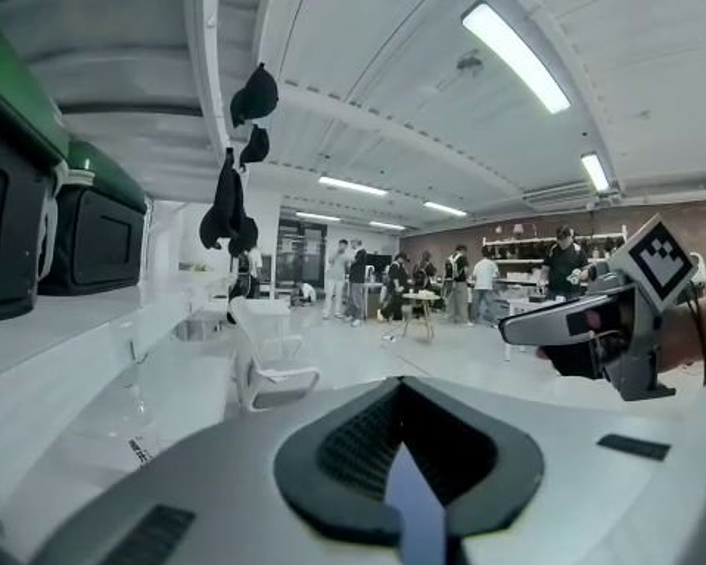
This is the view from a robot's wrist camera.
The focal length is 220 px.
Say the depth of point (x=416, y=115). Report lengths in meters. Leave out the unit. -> 2.14
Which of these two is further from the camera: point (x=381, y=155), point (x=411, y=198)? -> point (x=411, y=198)
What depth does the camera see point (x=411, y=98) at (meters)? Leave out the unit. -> 1.87
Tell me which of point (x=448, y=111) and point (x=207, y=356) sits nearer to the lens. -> point (x=207, y=356)
